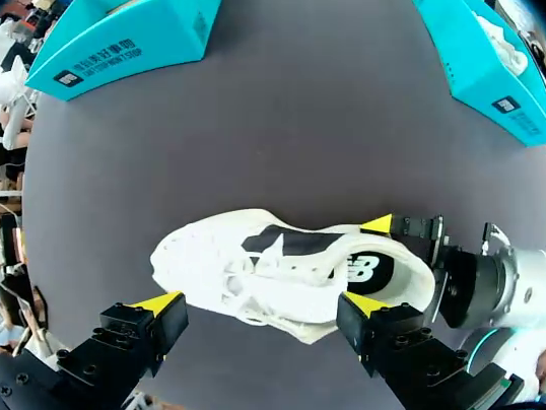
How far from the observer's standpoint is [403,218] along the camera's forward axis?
0.650 feet

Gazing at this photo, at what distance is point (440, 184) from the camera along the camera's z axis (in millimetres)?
240

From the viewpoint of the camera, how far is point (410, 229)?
0.195m

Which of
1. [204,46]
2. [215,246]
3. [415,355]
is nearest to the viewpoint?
[415,355]

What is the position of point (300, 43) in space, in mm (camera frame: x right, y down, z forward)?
(43, -236, 246)

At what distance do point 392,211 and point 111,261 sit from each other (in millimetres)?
418

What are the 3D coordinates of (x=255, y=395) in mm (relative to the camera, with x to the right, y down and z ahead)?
(-25, 319, 254)

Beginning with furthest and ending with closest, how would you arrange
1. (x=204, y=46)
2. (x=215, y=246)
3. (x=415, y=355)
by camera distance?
(x=204, y=46) → (x=215, y=246) → (x=415, y=355)

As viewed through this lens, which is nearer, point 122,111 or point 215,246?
point 215,246

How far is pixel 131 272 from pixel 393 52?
53.7 centimetres

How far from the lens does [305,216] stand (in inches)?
9.81

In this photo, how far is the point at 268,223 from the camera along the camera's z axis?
224mm

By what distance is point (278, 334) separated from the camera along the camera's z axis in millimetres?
252

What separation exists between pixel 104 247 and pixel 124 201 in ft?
0.301

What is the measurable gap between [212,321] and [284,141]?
0.834 feet

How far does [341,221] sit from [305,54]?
23.4 cm

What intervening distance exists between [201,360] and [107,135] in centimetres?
39.5

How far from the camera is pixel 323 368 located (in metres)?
0.249

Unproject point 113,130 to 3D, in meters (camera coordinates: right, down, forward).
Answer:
(-0.255, -0.124, 0.260)

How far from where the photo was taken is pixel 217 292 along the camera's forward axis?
0.176m

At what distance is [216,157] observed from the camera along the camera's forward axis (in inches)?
9.96

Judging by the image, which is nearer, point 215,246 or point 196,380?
point 215,246
